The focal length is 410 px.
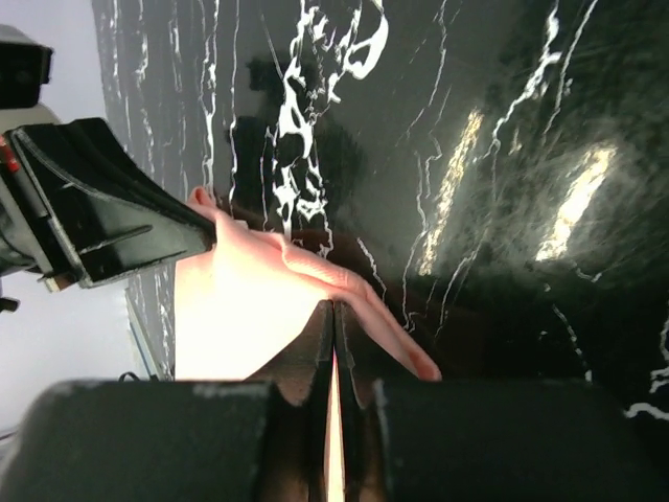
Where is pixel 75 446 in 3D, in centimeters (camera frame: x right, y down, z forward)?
(-2.0, 1.5, 3.1)

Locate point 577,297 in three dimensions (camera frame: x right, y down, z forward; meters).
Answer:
(0.052, 0.009, 0.088)

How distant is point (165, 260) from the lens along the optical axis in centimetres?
24.7

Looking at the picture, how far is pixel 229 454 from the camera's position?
0.101 ft

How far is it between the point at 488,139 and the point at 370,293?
2.70 inches

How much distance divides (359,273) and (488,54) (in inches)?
3.28

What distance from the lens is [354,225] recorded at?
0.487 feet

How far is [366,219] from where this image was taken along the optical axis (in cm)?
14.3

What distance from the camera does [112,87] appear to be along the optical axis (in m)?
0.489

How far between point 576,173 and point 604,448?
0.068m

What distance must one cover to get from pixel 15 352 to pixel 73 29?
563 millimetres

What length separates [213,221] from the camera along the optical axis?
24.1 centimetres

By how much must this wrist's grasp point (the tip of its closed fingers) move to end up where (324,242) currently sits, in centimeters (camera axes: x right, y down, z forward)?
(-0.4, -2.5, 1.8)

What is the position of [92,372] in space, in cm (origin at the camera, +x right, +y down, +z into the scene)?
(-51.2, 24.4, 84.3)

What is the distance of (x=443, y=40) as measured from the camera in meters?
0.103

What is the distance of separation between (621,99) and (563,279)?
0.123ft

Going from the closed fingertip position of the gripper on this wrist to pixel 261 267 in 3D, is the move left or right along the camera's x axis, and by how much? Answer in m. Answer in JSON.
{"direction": "left", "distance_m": 0.034}

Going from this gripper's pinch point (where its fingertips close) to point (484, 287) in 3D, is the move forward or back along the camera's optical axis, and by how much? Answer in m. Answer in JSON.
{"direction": "back", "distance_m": 0.041}

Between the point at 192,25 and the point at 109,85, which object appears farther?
the point at 109,85

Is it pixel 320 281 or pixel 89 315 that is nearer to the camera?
pixel 320 281

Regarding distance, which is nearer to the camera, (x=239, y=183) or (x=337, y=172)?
(x=337, y=172)

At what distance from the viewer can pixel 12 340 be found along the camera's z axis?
2.338 feet

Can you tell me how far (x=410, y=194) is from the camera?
0.123 m

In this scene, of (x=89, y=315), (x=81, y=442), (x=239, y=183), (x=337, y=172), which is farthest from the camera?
(x=89, y=315)

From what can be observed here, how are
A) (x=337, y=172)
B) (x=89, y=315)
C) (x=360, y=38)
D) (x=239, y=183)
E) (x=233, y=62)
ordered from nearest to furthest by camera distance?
(x=360, y=38)
(x=337, y=172)
(x=233, y=62)
(x=239, y=183)
(x=89, y=315)

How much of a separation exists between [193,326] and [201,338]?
1.0 centimetres

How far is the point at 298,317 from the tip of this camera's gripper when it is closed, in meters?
0.029
